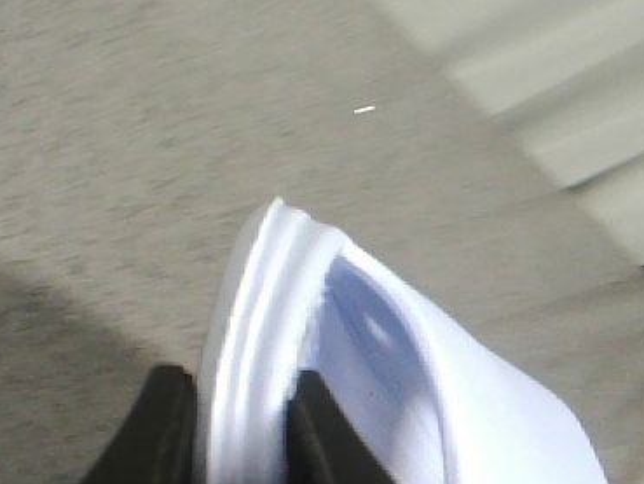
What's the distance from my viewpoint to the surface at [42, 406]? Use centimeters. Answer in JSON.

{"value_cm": 26.5}

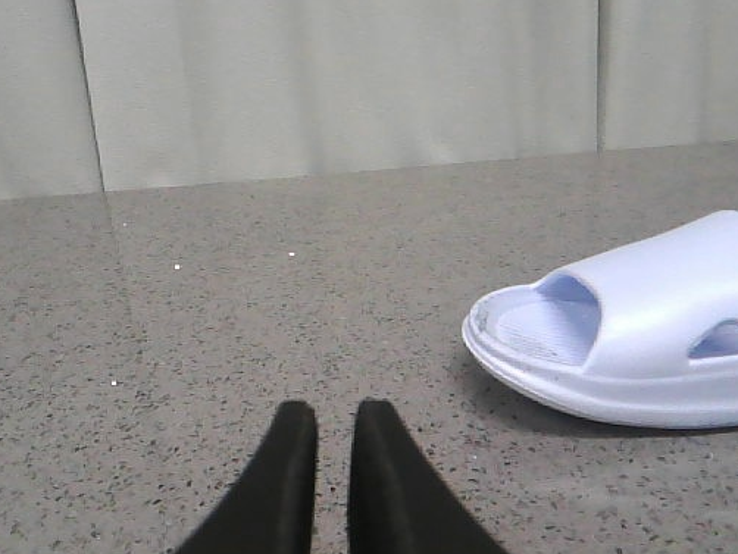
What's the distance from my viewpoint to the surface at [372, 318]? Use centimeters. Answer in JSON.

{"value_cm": 37.1}

